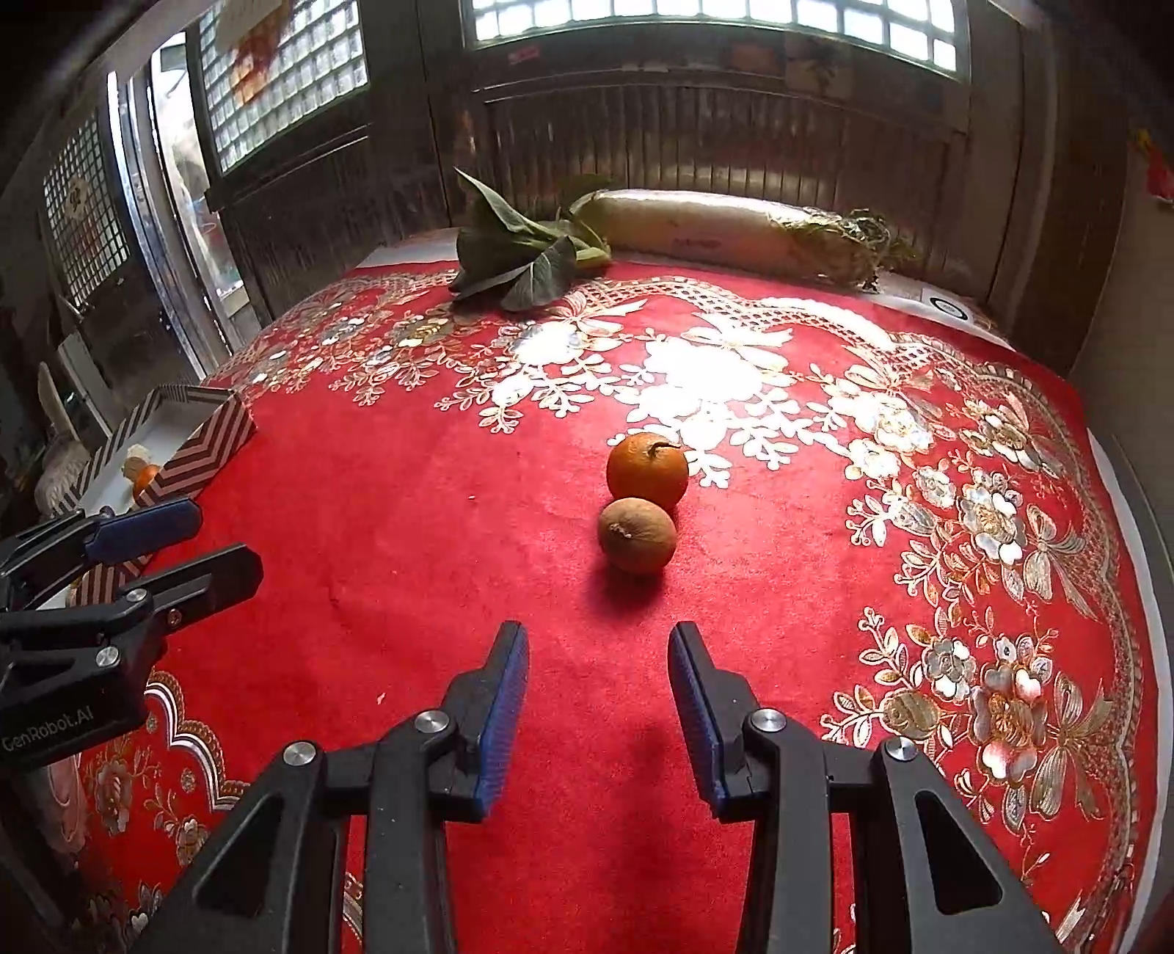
(1) Measured side to side, is the round brown fruit located at (637, 534) larger than 1 centimeter? True or false?
Solution: true
(2) Which has the larger distance to the camera, the round brown fruit located at (637, 534) or the striped box? Answer in a sentence.
Solution: The striped box is further.
